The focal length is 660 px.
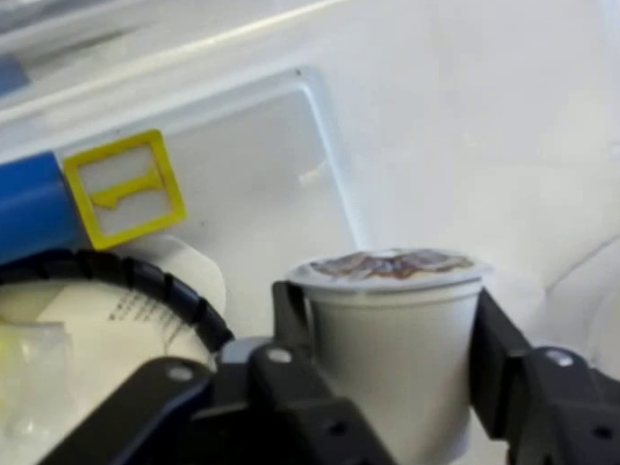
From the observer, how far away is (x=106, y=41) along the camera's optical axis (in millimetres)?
225

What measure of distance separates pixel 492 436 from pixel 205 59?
15.7 cm

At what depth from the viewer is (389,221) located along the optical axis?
0.872 feet

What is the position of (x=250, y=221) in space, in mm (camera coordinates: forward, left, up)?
(245, 22, 4)

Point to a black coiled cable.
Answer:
[107, 269]

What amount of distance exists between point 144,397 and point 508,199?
0.698 ft

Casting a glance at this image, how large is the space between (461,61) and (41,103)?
16.0 cm

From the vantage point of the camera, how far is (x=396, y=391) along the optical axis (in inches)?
5.60

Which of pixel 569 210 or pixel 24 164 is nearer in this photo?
pixel 24 164

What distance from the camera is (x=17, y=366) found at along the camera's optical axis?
216mm

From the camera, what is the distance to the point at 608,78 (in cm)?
29.6

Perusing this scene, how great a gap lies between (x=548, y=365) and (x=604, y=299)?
7.89 inches

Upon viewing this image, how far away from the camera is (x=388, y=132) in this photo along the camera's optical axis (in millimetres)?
261

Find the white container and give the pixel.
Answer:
[395, 363]

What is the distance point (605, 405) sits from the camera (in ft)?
0.355

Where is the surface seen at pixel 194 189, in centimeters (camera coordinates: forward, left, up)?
(23.5, 4.2, 1.5)

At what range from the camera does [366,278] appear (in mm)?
147

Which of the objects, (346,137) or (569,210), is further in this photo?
(569,210)

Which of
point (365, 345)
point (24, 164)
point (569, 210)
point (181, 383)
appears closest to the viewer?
point (181, 383)
